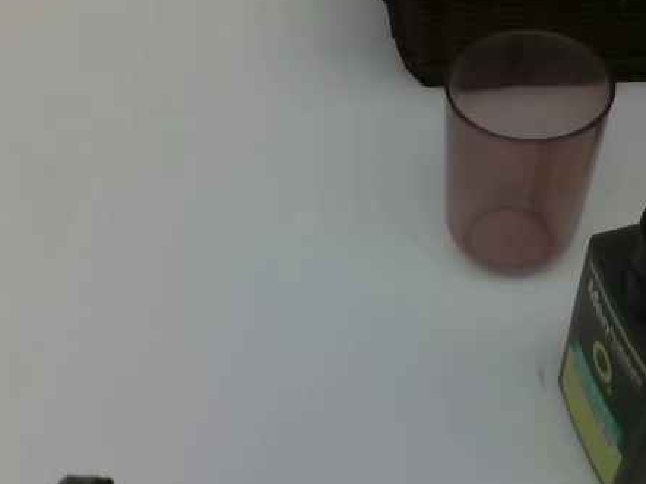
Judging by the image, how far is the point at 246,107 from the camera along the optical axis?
48.5 cm

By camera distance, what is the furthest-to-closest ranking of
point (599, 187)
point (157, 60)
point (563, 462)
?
1. point (157, 60)
2. point (599, 187)
3. point (563, 462)

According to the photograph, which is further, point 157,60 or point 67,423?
point 157,60

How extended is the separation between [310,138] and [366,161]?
3.3 cm

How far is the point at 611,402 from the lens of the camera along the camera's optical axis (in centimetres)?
30.0

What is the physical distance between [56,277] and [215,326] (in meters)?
0.080

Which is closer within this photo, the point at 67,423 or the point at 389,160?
the point at 67,423

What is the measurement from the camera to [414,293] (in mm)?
407

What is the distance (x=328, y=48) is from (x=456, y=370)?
21.8 centimetres

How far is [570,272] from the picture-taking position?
40.8 centimetres

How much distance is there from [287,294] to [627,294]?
0.583 ft

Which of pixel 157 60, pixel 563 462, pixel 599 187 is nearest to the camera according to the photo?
pixel 563 462

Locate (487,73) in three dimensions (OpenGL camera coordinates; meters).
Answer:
(0.069, 0.070, -0.372)

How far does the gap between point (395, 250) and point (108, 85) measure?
0.189 meters

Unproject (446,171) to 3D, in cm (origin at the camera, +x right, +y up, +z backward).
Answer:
(5.3, 3.0, -38.3)

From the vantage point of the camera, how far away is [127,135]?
1.555 ft

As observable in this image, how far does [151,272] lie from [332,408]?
11.1 cm

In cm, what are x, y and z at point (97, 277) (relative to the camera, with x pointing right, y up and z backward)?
(-10.4, -1.7, -41.9)

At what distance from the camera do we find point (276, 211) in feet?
1.445

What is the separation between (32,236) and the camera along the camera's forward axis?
43.4 cm

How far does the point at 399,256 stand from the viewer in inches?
16.56

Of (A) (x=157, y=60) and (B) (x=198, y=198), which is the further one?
(A) (x=157, y=60)

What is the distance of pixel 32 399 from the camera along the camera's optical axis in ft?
1.247
